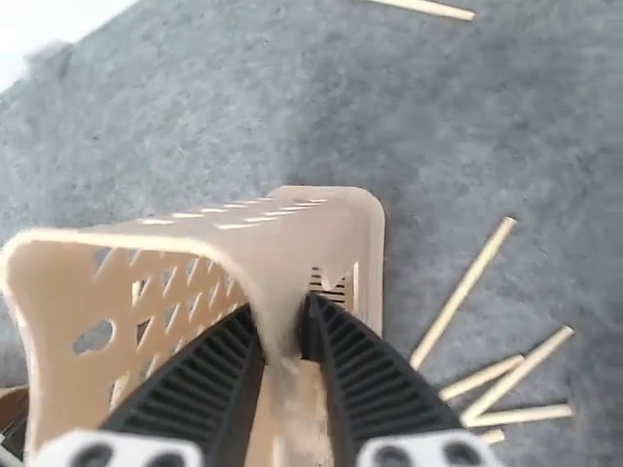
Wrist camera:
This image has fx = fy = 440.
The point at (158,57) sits 322 mm from the camera.
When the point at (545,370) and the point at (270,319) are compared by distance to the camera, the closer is the point at (270,319).
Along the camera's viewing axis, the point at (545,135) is 244 mm out.
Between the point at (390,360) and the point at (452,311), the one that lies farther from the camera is the point at (452,311).
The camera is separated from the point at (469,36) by 258 mm.
